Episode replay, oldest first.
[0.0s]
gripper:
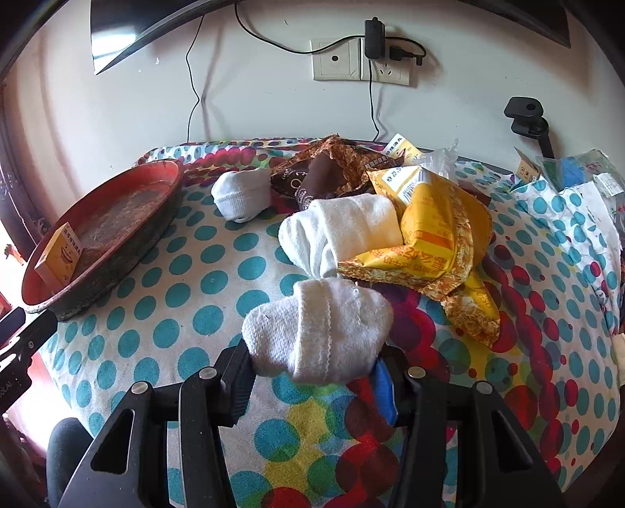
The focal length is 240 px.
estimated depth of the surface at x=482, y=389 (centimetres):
6.1
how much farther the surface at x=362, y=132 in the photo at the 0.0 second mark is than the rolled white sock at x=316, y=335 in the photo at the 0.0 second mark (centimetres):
30.5
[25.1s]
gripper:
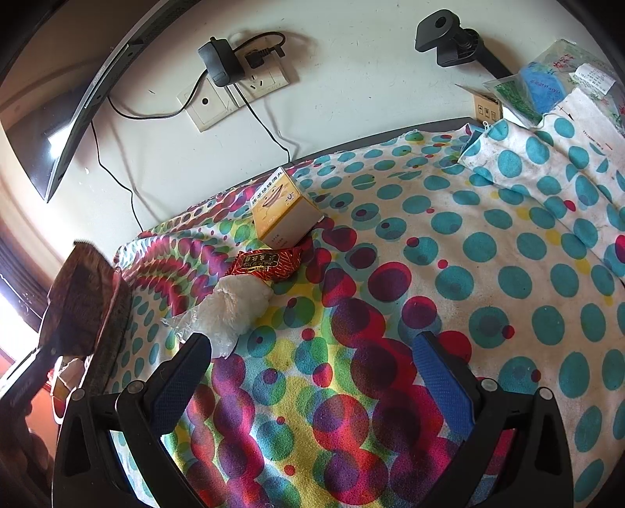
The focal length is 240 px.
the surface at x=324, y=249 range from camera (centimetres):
17.6
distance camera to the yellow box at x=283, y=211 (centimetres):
18.3
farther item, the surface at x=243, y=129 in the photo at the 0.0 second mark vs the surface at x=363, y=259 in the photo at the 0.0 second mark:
surface at x=243, y=129 in the photo at the 0.0 second mark
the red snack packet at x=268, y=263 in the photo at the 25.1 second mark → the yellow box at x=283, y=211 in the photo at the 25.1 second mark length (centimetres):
4.2
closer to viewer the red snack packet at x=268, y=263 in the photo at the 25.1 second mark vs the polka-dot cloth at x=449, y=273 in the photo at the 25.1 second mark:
polka-dot cloth
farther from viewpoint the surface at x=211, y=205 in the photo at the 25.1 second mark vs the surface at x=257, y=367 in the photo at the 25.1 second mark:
surface at x=211, y=205 in the photo at the 25.1 second mark
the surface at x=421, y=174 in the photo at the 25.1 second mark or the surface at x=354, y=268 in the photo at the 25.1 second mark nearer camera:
surface at x=354, y=268 in the photo at the 25.1 second mark
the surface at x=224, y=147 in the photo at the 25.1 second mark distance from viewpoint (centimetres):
35.0
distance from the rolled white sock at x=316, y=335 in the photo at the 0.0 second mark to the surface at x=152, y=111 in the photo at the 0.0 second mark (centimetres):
67.4
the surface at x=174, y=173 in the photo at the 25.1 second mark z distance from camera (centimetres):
39.1
